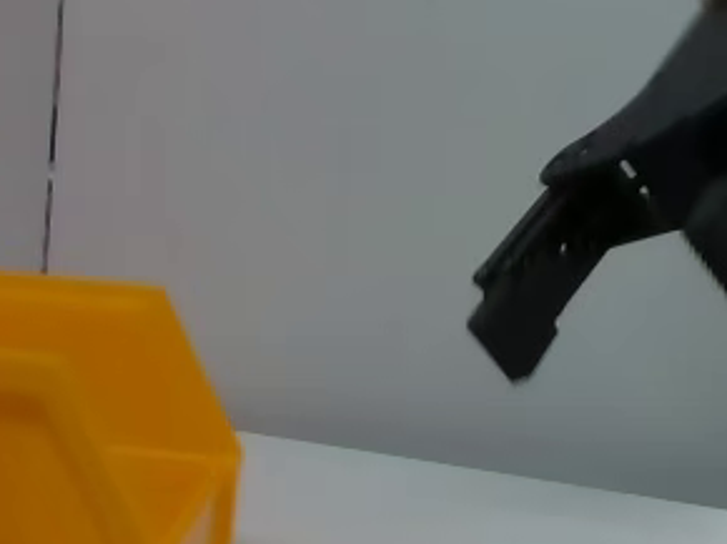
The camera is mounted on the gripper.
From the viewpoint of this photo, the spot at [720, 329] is 861 millimeters away.
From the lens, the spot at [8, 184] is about 878 millimeters away.
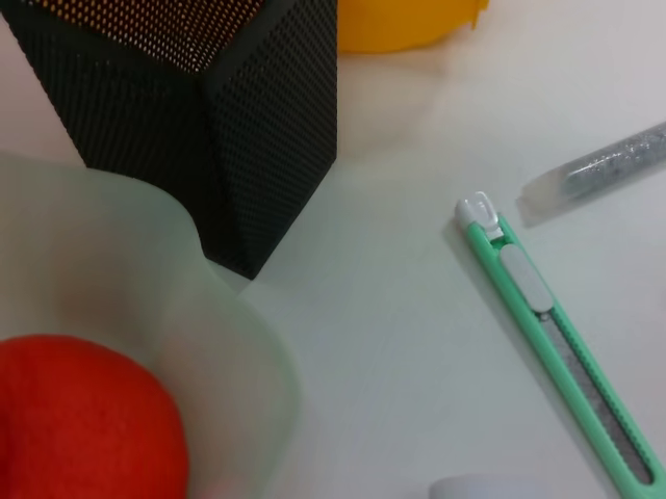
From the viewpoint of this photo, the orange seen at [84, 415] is 176 millimeters away.
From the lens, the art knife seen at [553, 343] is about 233 millimeters away.
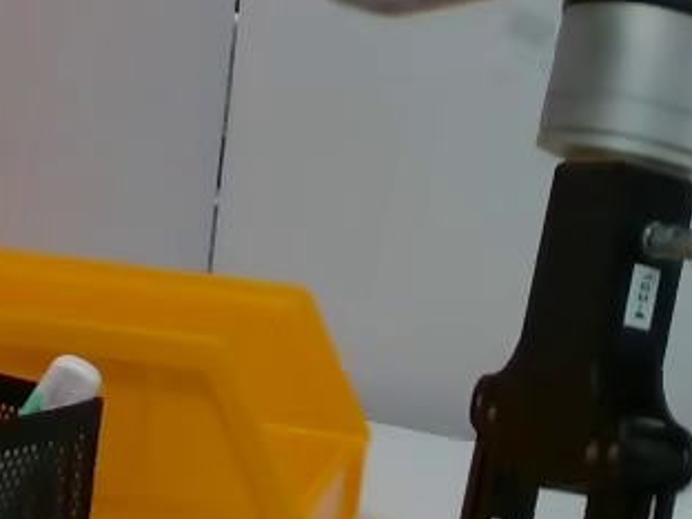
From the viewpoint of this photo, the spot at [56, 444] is 395 millimeters away.
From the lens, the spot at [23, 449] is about 384 millimeters away.
